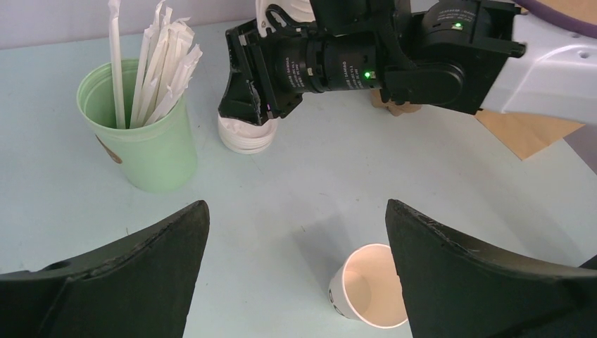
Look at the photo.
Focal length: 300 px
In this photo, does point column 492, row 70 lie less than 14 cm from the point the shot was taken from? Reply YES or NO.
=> NO
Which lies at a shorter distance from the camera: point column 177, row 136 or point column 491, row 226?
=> point column 177, row 136
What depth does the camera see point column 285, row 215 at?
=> 45.7 cm
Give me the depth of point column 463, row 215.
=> 51.7 cm
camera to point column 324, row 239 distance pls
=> 45.2 cm
